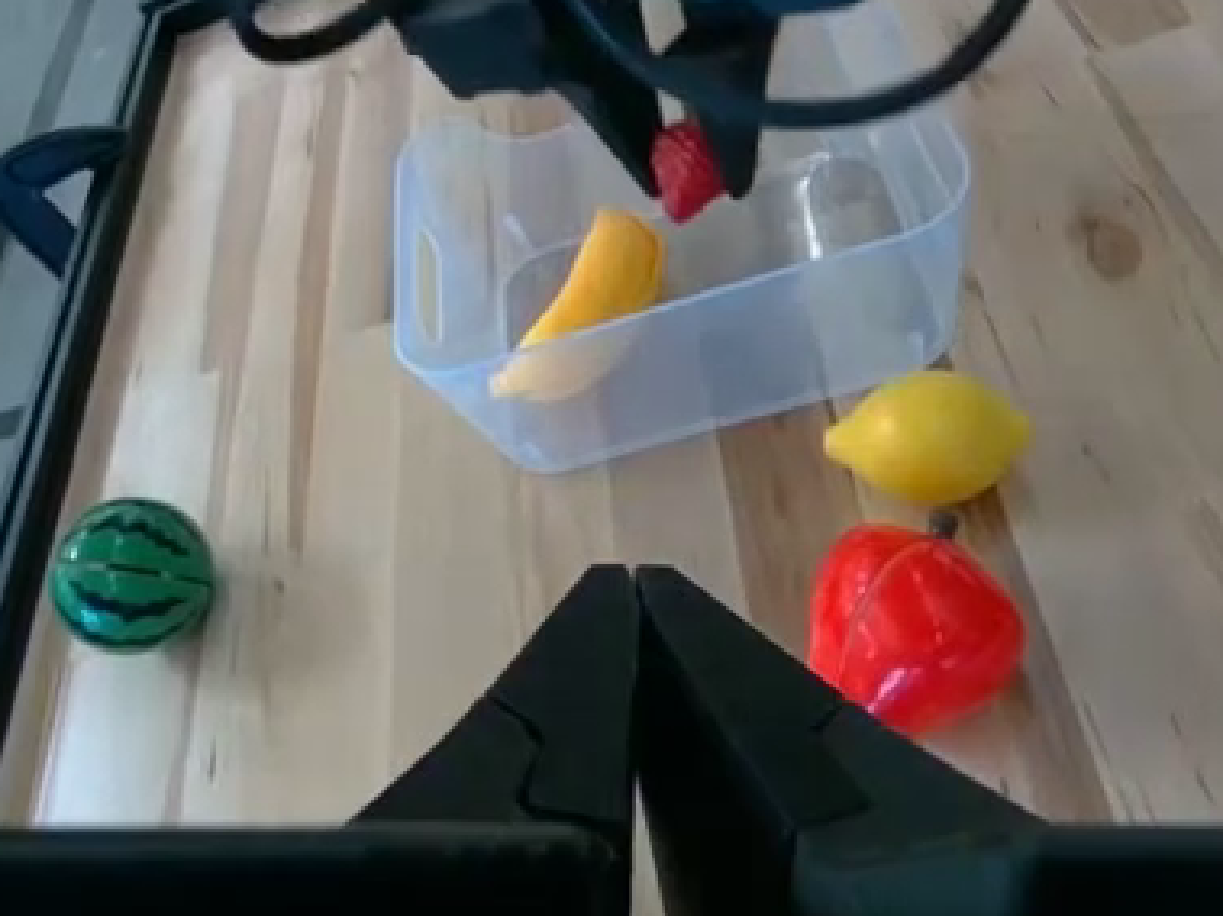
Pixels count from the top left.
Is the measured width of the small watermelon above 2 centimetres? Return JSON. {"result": true}
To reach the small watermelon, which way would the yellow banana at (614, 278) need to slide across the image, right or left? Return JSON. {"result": "left"}
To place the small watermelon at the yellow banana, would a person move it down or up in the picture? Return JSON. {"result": "up"}
